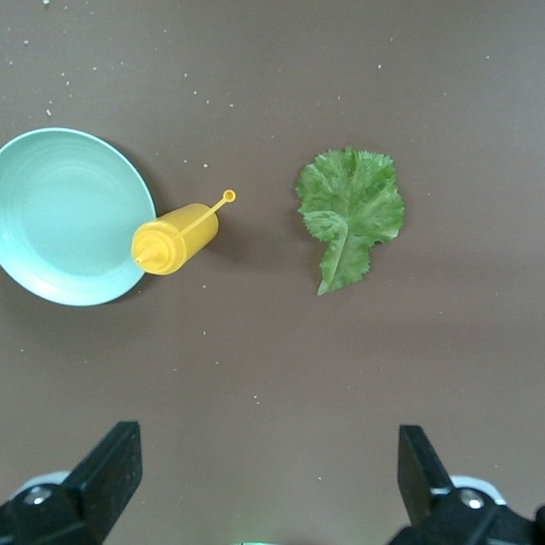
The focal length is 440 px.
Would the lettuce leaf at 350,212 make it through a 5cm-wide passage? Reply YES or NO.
NO.

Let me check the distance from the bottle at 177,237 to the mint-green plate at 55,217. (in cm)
22.9

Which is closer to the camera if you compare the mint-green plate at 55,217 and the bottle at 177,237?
bottle

